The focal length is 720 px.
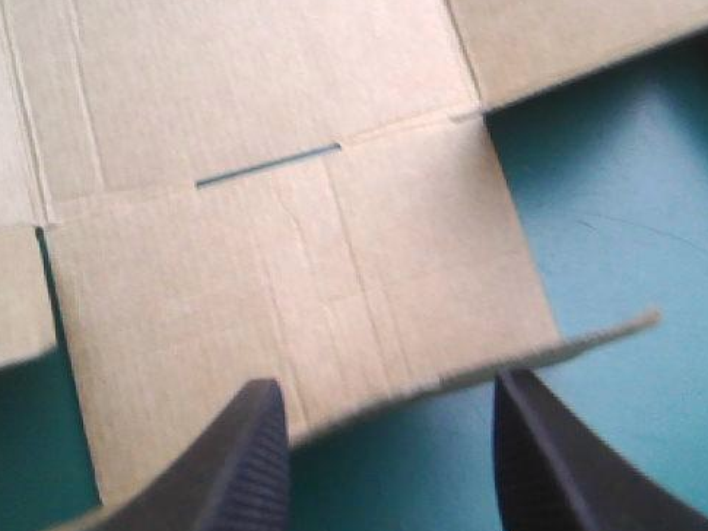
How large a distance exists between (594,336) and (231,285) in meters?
0.14

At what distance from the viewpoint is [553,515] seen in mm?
85

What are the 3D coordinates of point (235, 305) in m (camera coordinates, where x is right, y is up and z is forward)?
(-0.045, -0.015, 0.279)

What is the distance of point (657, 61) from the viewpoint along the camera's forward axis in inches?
11.68

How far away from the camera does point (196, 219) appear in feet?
0.93

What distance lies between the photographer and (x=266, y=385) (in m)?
0.11

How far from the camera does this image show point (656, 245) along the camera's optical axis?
282mm

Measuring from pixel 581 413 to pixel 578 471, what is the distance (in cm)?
19.9

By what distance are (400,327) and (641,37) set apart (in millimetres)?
152

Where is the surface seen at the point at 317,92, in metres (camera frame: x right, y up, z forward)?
(-0.015, 0.071, 0.293)

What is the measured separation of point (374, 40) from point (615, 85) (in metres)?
0.10

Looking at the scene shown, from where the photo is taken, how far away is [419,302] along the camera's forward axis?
0.912 ft

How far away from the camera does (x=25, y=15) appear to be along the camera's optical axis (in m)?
0.30

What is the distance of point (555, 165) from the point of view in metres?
0.29

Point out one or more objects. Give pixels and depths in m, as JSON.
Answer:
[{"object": "box", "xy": [256, 67], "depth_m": 0.295}]
